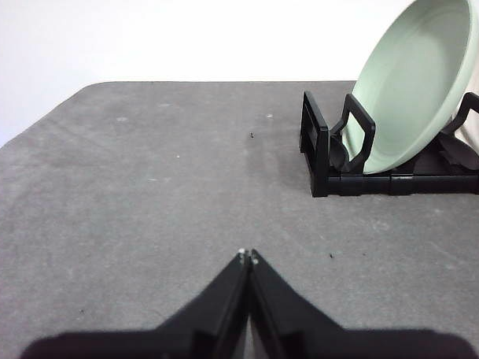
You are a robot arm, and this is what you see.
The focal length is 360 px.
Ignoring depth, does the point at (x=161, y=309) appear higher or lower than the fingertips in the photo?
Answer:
In the photo, the point at (x=161, y=309) appears lower than the fingertips.
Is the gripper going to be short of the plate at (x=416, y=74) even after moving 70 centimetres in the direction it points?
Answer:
Nope
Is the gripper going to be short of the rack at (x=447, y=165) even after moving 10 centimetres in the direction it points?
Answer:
Yep
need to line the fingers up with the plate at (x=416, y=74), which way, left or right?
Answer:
Right, no doubt.
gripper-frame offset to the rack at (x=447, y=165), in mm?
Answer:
You'd move 234 millimetres to the right, 49 millimetres down and 288 millimetres forward.
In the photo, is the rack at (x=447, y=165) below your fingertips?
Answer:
Nope.
